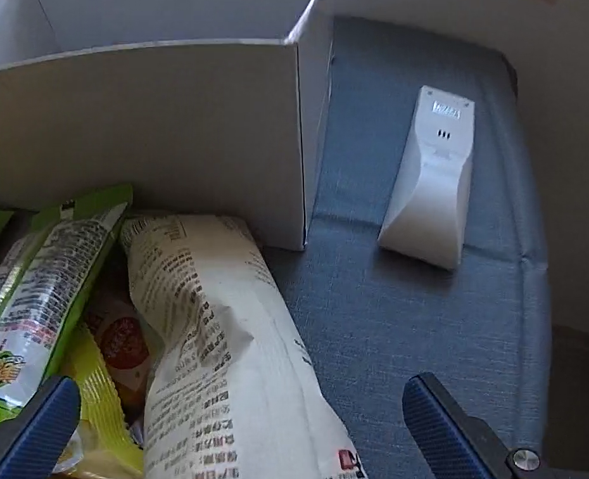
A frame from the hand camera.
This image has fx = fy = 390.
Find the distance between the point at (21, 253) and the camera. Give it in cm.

About 14.9cm.

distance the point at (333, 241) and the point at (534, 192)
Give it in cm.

Close to 15.0cm.

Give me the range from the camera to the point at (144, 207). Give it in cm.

Looks like 20.6cm.

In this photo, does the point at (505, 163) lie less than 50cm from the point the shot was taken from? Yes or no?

Yes.

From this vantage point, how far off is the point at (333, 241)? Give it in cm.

The depth is 20.7cm.

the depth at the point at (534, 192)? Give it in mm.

Depth: 229mm.

